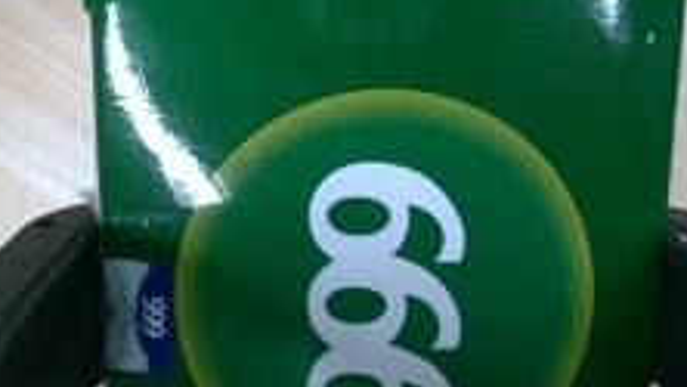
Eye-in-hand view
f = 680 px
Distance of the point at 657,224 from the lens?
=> 0.087 m.
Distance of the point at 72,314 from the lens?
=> 0.079 m.
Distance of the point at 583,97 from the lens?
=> 0.084 m.
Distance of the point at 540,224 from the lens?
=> 0.086 m.
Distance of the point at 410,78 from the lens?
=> 0.084 m.
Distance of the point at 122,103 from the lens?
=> 0.084 m.
